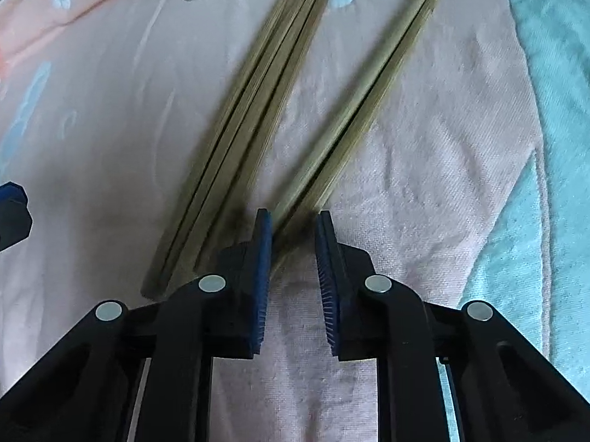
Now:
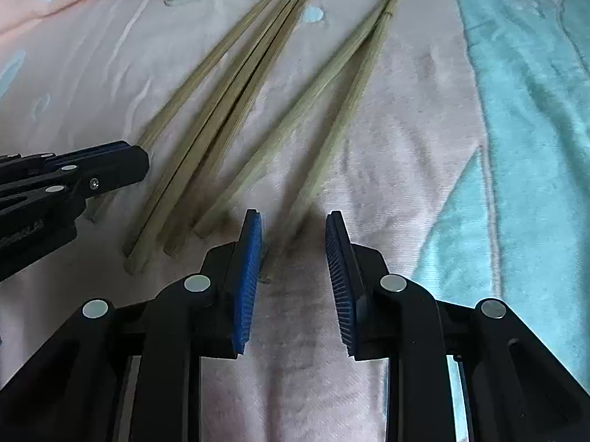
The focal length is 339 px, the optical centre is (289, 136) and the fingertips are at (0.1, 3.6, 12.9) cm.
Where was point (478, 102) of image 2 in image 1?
[532, 95]
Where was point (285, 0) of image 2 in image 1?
out of view
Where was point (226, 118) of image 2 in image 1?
[256, 130]
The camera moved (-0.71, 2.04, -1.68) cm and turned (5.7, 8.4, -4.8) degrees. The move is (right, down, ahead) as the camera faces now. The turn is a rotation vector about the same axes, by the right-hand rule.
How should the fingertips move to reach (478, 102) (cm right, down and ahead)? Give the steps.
Same point in image 1: (532, 95)
Lens distortion: significant, but it mostly cancels in the depth
With the camera's turn undone = (532, 95) rotated by (-5.7, -8.4, 4.8) degrees = (464, 148)
Shift in y = 148 - 102 = 46 px
Pixels from centre = 148 - 136 = 12 px
Depth = (focal length · move down - pixels from centre · move ahead) / shift = (339 · 2.04 - 12 · (-1.68)) / 46 = (691.56 - (-20.16)) / 46 = 711.72 / 46 = 15.5 cm
Right of the camera ≈ 9.8 cm
Down from the camera ≈ -1.8 cm
From the fingertips = (right, down, depth) - fingertips = (9.8, -1.8, 15.5) - (0.1, 3.6, 12.9) = (9.7, -5.4, 2.6) cm
Between the fingers? no
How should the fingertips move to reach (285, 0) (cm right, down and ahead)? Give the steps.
Same point in image 1: out of view, so can't triangulate
Depth ≈ 23.9 cm
Right of the camera ≈ -0.3 cm
Down from the camera ≈ -10.2 cm
From the fingertips = (right, down, depth) - fingertips = (-0.3, -10.2, 23.9) - (0.1, 3.6, 12.9) = (-0.4, -13.8, 11.0) cm
Between the fingers? no
